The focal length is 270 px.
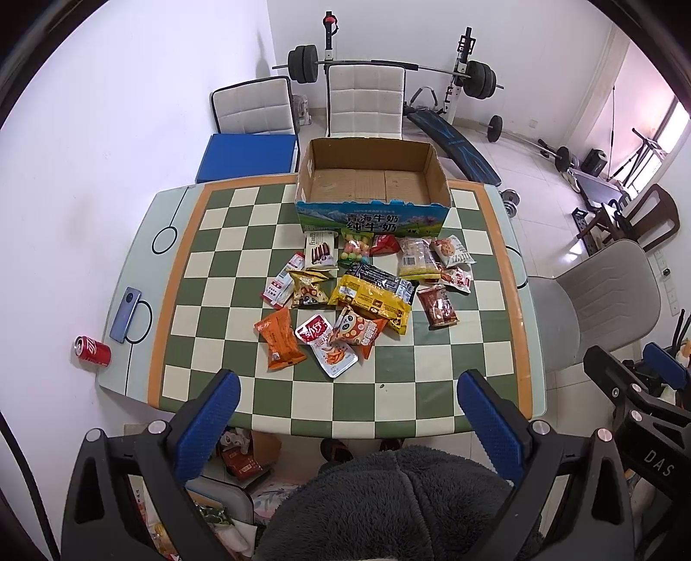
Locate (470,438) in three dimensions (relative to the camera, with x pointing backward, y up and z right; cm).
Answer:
(-103.6, -69.0, 59.8)

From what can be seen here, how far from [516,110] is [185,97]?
2.61 meters

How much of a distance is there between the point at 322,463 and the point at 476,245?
3.559 feet

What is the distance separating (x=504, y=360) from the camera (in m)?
0.51

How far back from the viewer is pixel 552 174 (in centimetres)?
178.9

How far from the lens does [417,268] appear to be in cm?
57.4

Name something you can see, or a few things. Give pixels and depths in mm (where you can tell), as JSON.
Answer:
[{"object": "brown packet", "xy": [437, 306], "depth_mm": 556}, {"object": "red can", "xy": [93, 349]}, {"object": "yellow-and-black bag", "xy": [373, 297], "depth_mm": 537}, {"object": "orange bag", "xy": [281, 339], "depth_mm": 513}, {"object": "green-and-cream checkered table", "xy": [453, 358], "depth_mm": 522}, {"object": "empty cardboard box", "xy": [371, 181], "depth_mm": 706}]

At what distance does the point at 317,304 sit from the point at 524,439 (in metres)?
0.51

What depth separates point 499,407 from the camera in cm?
8.3

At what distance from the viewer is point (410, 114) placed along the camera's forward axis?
171.5cm

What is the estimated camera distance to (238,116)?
1002 mm

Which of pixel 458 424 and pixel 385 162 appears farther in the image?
pixel 385 162

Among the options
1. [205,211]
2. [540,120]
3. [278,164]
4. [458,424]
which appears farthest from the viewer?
[540,120]

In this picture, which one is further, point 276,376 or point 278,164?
point 278,164

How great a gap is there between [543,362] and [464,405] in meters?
0.60

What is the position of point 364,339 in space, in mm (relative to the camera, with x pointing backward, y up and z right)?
(-500, -85, 37)

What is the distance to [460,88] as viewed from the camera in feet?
4.61

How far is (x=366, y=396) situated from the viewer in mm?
496
